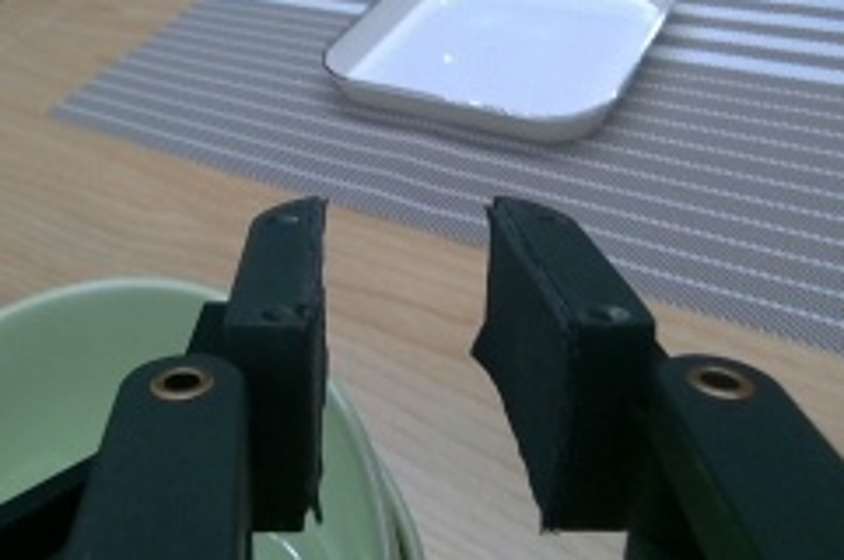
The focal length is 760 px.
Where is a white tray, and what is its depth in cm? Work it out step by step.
Location: (499, 47)
Edges: (351, 26), (640, 58)
Span in the image = √((640 - 351)² + (58 - 26)²) = 291 px
True span ≈ 14.9 cm
Distance from the camera = focal length × true span / span in the image = 760 × 14.9 / 291 = 38.9 cm
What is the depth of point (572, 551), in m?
0.209
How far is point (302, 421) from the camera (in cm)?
7.5
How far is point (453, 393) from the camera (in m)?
0.253
